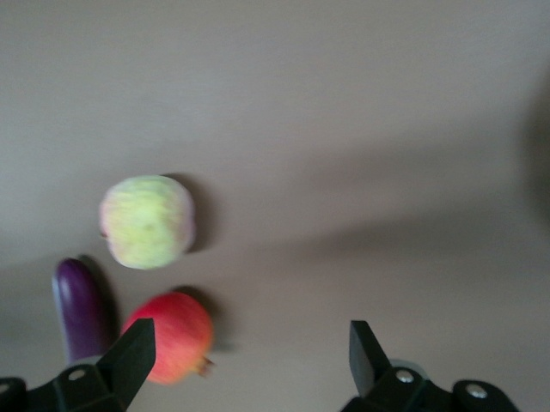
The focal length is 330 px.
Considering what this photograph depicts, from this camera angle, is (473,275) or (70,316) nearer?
(473,275)

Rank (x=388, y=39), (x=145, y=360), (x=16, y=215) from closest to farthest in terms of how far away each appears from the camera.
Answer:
(x=145, y=360), (x=388, y=39), (x=16, y=215)

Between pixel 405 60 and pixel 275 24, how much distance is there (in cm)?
11.0

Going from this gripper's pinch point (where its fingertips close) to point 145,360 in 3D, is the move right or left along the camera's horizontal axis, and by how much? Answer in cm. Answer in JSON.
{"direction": "left", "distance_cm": 4.5}

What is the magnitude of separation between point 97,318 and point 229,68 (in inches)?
10.84

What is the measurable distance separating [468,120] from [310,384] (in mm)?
297

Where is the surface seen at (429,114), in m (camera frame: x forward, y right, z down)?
(0.275, 0.126, -0.077)

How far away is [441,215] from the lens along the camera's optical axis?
0.29 m

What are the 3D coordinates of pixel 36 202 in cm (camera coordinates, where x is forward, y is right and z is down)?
(33.7, -24.6, -0.4)

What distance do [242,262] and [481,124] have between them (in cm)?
24.2

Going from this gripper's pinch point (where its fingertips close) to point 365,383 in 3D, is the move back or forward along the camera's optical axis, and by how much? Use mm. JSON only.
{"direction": "back", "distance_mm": 43}

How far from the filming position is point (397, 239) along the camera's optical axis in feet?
0.99

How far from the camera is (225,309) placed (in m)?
0.34

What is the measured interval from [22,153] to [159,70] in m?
0.17

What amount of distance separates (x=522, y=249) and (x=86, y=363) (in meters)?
0.33

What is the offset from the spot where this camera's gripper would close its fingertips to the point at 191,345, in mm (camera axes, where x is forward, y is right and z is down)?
(125, -64, 61)

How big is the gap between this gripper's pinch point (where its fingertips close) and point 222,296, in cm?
18.1

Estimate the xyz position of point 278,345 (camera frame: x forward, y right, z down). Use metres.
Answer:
(0.343, 0.001, 0.143)

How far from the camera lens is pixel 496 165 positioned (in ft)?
0.91

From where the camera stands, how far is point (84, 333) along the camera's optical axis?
1.072 ft

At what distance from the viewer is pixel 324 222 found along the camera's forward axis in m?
0.31

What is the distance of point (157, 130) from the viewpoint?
12.00 inches

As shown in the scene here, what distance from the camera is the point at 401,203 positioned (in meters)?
0.29

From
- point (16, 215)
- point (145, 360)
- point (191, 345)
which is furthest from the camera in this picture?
point (16, 215)

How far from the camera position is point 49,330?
1.223 feet

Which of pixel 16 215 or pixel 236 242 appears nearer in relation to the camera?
pixel 236 242

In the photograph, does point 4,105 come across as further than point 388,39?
Yes
